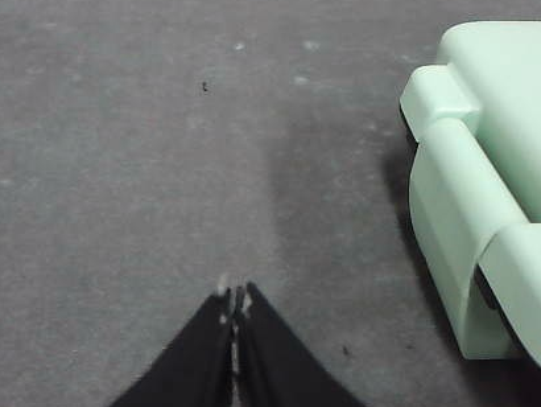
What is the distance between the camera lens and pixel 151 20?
559 mm

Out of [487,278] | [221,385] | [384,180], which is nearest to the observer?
[221,385]

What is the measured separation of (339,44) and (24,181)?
29.7 centimetres

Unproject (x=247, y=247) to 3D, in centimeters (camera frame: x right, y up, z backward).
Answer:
(-1.2, -2.3, -31.0)

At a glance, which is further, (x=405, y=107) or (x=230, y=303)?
(x=405, y=107)

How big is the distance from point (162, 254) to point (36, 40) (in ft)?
1.015

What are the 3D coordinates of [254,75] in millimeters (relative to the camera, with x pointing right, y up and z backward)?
(-13, 101, -468)

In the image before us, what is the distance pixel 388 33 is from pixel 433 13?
7.4 cm

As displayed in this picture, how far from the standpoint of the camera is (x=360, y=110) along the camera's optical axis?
16.81 inches

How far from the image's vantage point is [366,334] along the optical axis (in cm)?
26.9

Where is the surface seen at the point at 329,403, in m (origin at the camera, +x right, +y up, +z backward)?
(0.007, -0.026, -0.080)

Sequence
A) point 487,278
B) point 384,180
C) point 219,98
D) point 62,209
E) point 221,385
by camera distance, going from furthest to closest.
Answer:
point 219,98 > point 384,180 > point 62,209 > point 487,278 > point 221,385

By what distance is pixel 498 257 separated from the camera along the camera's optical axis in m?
0.207

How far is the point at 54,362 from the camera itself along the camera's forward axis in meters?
0.251

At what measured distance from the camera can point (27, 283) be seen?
0.285m

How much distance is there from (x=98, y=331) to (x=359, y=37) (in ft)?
1.215

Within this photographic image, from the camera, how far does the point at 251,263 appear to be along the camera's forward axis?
301mm

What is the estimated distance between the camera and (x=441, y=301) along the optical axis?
285mm

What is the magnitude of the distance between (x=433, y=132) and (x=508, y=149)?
34mm

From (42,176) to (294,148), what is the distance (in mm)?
157

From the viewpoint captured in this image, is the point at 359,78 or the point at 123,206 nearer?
the point at 123,206

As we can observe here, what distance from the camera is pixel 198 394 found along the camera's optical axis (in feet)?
0.268
